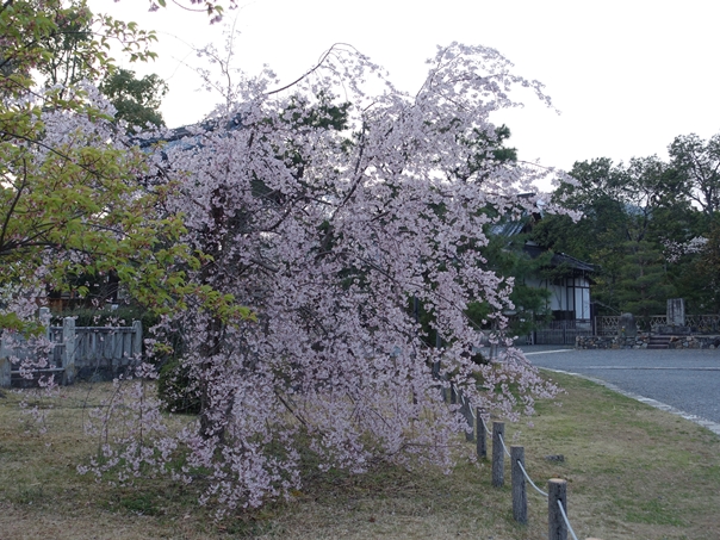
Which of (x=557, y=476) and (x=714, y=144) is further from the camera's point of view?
(x=714, y=144)

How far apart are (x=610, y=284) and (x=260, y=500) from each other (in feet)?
103

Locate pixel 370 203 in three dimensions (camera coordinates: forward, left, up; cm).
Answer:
(582, -9, 60)

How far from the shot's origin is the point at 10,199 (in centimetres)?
415

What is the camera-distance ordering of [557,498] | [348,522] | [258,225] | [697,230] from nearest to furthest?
[557,498], [348,522], [258,225], [697,230]

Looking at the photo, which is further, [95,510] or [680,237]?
[680,237]

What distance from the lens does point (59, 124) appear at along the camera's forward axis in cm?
633

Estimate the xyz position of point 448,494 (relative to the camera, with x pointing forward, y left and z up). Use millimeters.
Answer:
(6085, -836, -2110)

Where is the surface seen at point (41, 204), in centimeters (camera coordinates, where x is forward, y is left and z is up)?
(402, 199, 41)

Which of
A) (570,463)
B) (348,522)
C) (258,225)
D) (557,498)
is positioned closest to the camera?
(557,498)

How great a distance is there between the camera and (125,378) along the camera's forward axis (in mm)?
6175

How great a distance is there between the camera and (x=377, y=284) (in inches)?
248

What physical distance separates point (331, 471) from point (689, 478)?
378 centimetres

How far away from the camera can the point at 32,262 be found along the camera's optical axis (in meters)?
5.04

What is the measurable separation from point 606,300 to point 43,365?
32022 millimetres

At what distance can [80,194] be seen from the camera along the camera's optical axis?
12.6ft

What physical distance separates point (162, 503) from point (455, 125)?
4328mm

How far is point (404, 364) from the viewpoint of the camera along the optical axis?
5970mm

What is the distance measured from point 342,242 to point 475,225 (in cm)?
149

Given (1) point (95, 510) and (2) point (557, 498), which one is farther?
(1) point (95, 510)

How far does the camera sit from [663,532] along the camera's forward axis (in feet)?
17.2

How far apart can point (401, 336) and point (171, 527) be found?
2.52 m

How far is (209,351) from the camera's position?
19.4 feet
